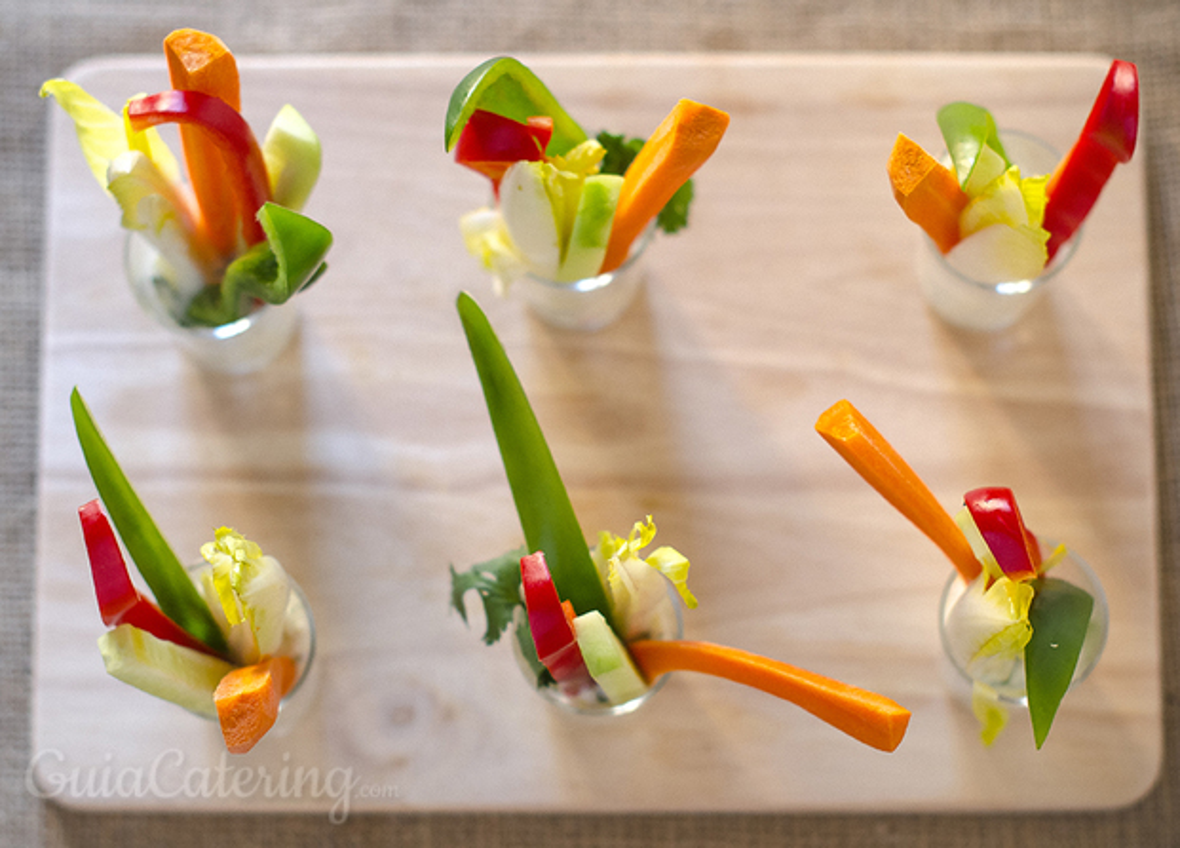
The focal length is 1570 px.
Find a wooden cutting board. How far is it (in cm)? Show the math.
Position in the image: (624, 451)
Opposite edges: (46, 497), (1148, 421)
Span in pixels = √((1148 - 46)² + (497 - 421)²) = 1105 px
Real span ≈ 39.1 cm
Distance = focal length · real span / span in pixels = 1570 · 39.1 / 1105 = 55.6 cm
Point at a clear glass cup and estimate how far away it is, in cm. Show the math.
Position in the image: (992, 295)
Opposite edges: (960, 326), (1049, 145)
Span in pixels = √((1049 - 960)² + (326 - 145)²) = 202 px
Real span ≈ 6.9 cm
Distance = focal length · real span / span in pixels = 1570 · 6.9 / 202 = 53.6 cm
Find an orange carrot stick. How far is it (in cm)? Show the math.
Position in the image: (783, 685)
Opposite edges: (629, 643), (907, 725)
Span in pixels = √((907 - 629)² + (725 - 643)²) = 290 px
Real span ≈ 8.3 cm
Distance = focal length · real span / span in pixels = 1570 · 8.3 / 290 = 44.9 cm
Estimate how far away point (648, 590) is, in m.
0.472
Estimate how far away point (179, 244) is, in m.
0.498
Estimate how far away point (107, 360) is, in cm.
56.0
